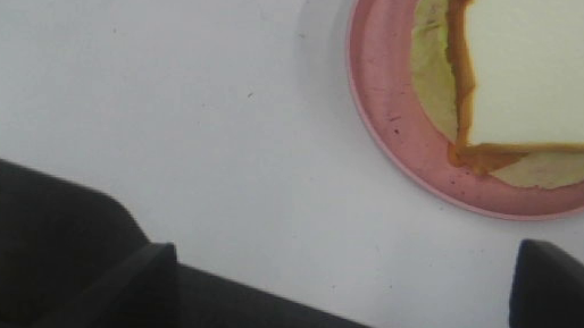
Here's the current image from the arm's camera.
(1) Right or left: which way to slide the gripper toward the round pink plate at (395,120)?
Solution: right
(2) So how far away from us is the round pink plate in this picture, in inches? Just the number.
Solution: 14.4
